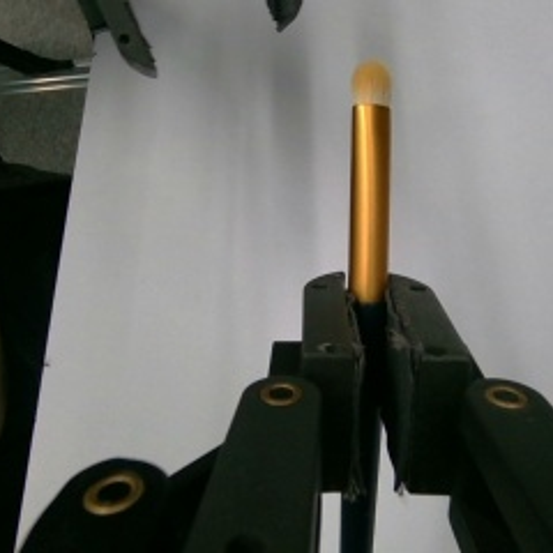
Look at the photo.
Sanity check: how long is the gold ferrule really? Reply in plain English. Approximately 1.5 in.
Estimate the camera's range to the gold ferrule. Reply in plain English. About 3.7 in from the camera.
